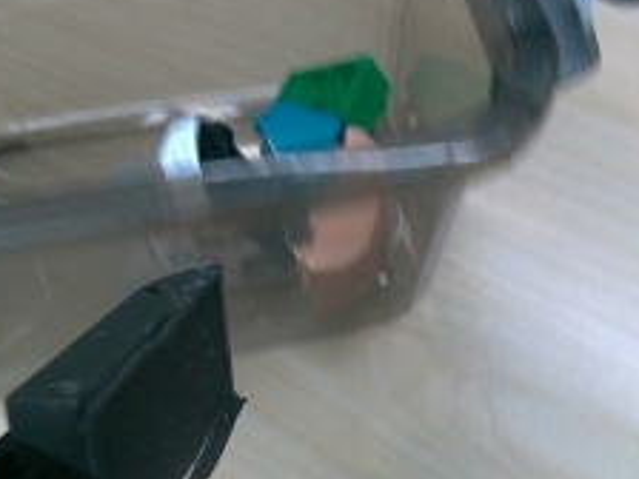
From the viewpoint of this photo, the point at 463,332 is 23.8 cm away.
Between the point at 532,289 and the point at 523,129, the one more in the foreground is the point at 523,129.
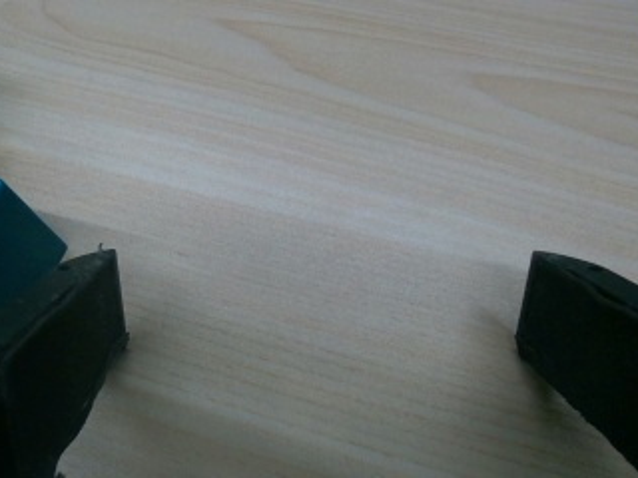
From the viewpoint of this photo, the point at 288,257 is 10.9 cm away.
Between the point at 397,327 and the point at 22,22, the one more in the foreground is the point at 397,327.
